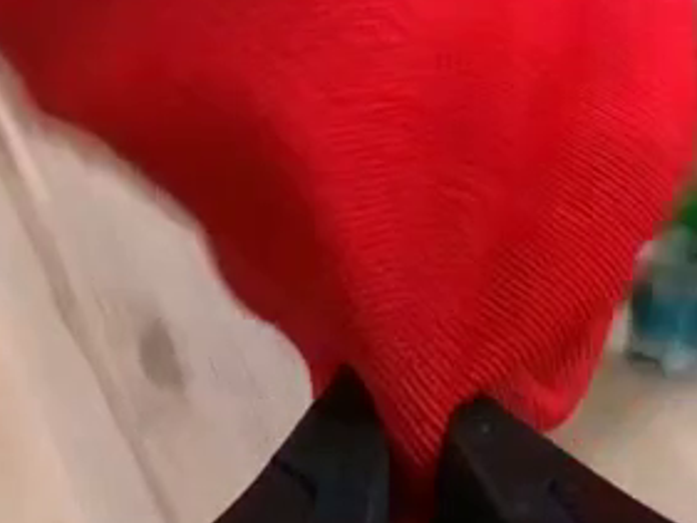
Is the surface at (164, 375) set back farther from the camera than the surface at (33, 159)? No
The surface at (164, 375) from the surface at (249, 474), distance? 2.4 inches
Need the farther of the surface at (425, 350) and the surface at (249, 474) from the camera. The surface at (249, 474)
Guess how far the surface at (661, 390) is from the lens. 11.6 inches
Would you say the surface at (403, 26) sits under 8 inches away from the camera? Yes
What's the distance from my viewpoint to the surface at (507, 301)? 3.7 inches
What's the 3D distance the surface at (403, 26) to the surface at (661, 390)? 9.4 inches
